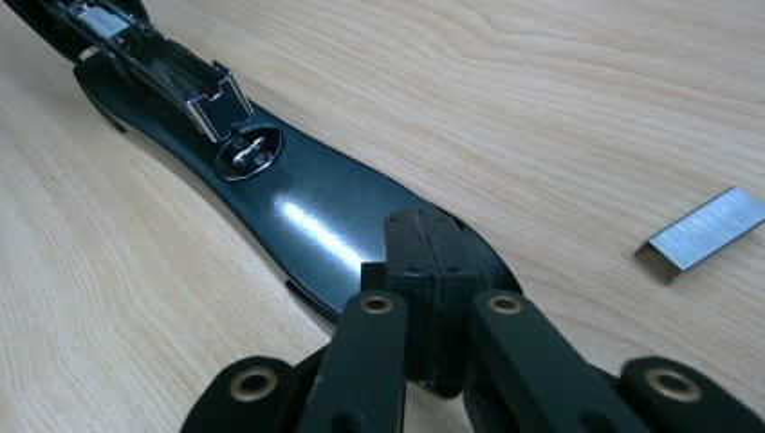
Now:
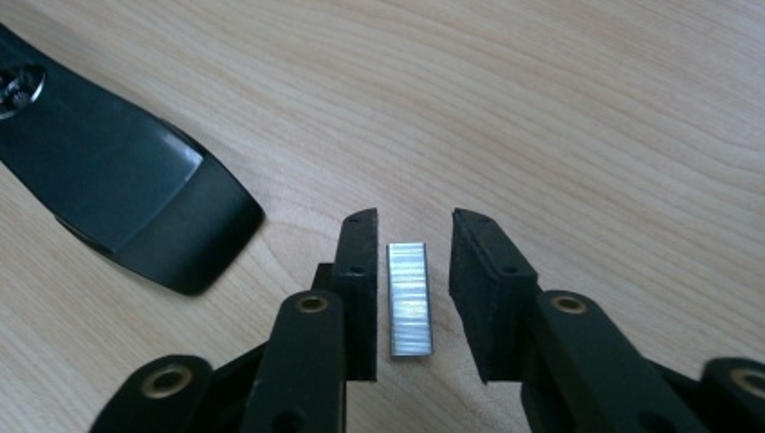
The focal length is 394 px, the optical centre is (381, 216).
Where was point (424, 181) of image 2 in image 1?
[726, 271]
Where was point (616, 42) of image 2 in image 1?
out of view
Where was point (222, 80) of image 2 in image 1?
[445, 145]
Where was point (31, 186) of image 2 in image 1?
[270, 249]
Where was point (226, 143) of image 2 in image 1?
[459, 212]
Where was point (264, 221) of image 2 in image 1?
hidden
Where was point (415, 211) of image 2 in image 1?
[726, 310]
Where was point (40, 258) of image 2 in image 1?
[264, 330]
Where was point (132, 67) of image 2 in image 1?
[348, 132]
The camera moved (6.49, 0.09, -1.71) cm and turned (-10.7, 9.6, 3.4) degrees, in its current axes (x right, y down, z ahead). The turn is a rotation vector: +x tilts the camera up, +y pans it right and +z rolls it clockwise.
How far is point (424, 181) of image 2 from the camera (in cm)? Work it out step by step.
Same point in image 1: (726, 271)
Lens distortion: small
Corrected for the turn = (726, 271) rotated by (10.7, -9.6, -3.4) degrees = (623, 179)
Disparity in x = 623 - 424 = 199 px
Pixels from centre = 623 - 381 = 242 px
Depth = (focal length * move right - pixels from centre * move ahead) / disparity = (394 * 6.49 - 242 * (-1.71)) / 199 = (2557.06 - (-413.82)) / 199 = 2970.88 / 199 = 14.9 cm
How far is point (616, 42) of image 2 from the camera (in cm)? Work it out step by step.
Same point in image 1: out of view, so can't triangulate
Depth: about 17.2 cm
